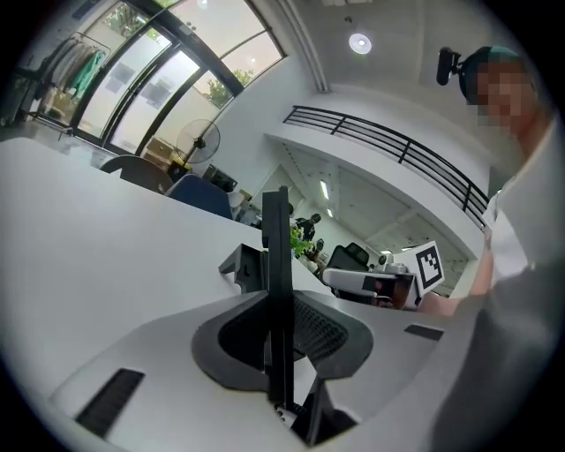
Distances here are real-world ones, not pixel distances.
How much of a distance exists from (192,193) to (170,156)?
247.8cm

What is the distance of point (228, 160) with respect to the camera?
302.6 centimetres

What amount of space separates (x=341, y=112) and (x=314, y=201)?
11.496 feet

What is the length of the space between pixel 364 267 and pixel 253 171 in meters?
3.597

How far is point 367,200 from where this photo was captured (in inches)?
117.95

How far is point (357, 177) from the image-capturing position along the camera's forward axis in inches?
101.15

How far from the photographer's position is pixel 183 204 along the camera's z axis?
0.410 meters

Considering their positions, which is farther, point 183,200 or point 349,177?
point 349,177

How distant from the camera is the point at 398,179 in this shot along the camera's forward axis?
1.662 meters

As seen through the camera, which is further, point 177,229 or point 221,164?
point 221,164

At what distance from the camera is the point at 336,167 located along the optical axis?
2.884 meters

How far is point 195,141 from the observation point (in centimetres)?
177.3

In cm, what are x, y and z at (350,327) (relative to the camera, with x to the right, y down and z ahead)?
(3.8, 5.4, 5.6)

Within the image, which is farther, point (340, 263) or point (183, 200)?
point (340, 263)

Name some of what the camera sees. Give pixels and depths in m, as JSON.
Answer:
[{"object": "black telephone handset", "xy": [275, 265], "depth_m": 0.101}]

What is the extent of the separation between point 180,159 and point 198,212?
100.58 inches

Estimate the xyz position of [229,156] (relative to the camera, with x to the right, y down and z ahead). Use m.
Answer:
(-1.247, -1.731, 2.986)

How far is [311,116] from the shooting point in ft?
9.520
